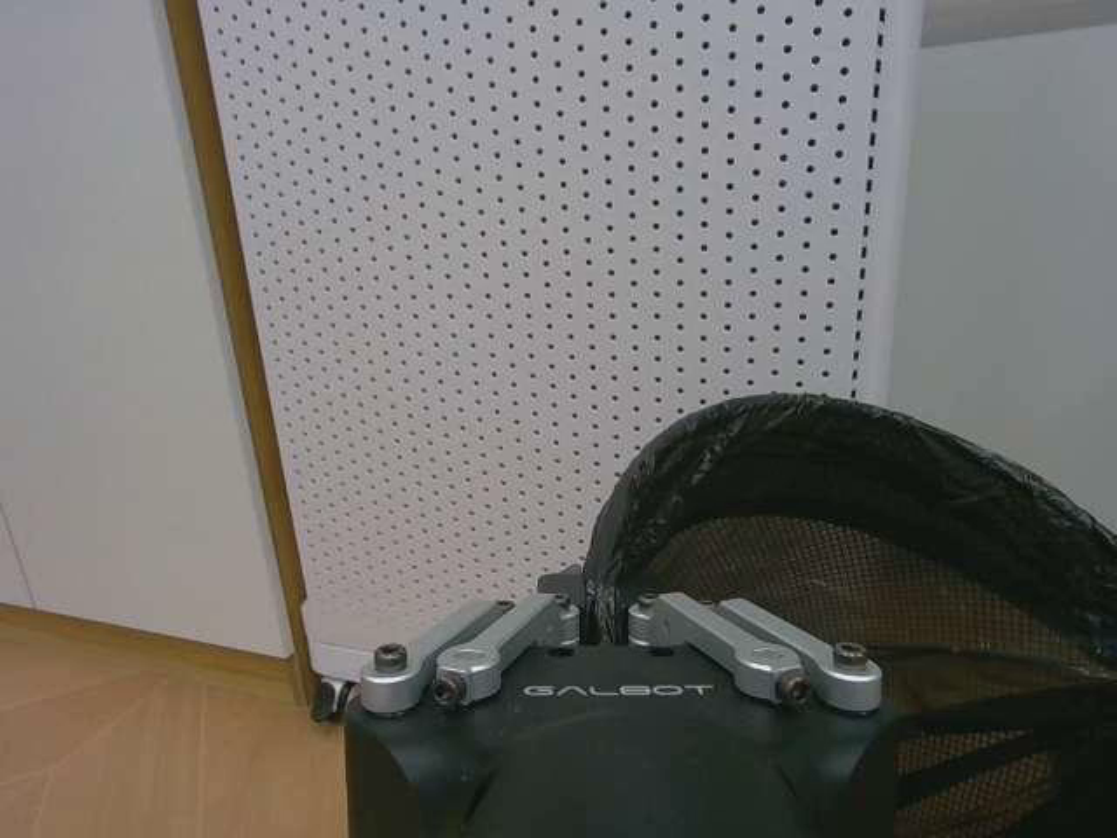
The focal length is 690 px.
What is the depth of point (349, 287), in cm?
66.7
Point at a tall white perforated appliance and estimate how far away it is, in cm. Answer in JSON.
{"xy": [548, 227], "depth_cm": 58.6}
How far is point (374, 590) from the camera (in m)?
0.788
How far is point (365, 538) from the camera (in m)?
0.768
